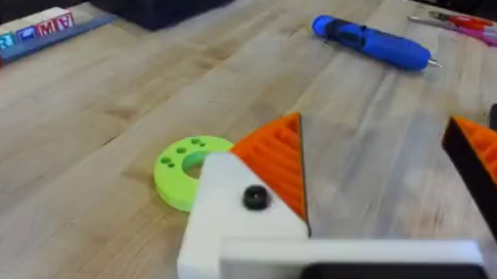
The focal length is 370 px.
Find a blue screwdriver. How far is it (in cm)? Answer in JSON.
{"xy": [372, 41], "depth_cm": 60.6}
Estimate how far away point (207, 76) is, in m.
0.526
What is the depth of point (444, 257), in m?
0.083
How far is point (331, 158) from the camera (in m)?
0.417
